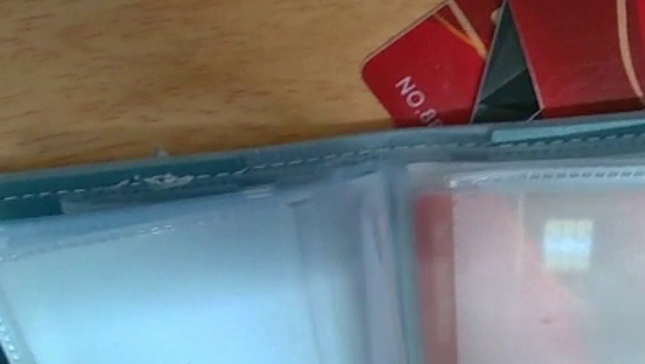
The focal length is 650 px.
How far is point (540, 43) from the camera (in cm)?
10.5
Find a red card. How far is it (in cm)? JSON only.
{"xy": [426, 74], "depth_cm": 10.8}
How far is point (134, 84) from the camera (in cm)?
10.5
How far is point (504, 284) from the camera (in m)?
0.12
